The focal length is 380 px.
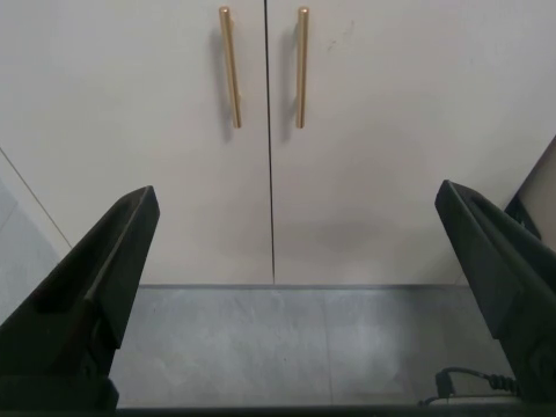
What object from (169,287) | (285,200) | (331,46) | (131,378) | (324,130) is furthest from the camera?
(169,287)

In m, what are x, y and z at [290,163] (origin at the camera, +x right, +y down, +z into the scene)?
(0.016, -0.065, 0.548)

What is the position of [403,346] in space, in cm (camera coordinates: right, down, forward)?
(27.5, 30.5, 83.0)

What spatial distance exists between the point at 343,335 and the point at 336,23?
0.660m

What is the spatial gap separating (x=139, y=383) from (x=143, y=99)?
59.5cm

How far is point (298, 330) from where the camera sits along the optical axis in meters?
0.849

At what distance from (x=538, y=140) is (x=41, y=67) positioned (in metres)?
0.650

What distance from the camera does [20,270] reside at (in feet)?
1.956

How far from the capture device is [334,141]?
0.521 metres

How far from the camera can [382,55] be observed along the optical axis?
0.427 m

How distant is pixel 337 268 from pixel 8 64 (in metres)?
0.621

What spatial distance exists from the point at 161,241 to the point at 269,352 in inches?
13.63

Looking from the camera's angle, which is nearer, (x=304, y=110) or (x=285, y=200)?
(x=304, y=110)

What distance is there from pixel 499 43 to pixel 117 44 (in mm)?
421

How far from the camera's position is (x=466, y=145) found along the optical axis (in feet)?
1.760

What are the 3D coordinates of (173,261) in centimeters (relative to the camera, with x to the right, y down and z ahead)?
(-20.5, 10.2, 72.7)

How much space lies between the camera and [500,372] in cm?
79.5

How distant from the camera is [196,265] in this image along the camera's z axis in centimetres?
74.1

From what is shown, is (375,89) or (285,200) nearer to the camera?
(375,89)

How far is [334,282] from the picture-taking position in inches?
32.03

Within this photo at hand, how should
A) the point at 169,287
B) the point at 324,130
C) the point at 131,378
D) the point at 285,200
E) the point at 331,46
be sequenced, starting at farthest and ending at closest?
the point at 169,287 > the point at 131,378 > the point at 285,200 > the point at 324,130 > the point at 331,46

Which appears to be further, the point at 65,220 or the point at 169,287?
the point at 169,287

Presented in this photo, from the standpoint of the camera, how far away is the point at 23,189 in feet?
1.860
